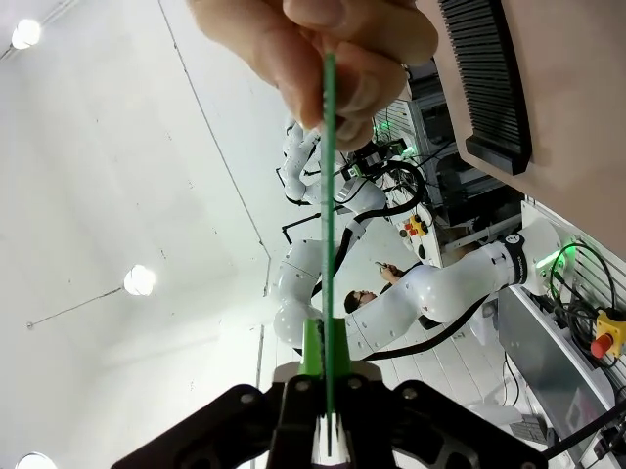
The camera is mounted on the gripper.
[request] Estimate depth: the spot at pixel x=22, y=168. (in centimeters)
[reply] 404.0 centimeters.
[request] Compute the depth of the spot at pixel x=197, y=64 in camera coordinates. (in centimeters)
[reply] 406.8 centimeters.
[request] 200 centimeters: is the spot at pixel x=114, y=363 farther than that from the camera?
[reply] Yes.
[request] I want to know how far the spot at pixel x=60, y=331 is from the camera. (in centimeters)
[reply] 418.6 centimeters.
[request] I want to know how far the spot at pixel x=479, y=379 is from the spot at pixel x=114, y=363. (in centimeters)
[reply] 484.3 centimeters.
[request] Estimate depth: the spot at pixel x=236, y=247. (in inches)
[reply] 217.2 inches.
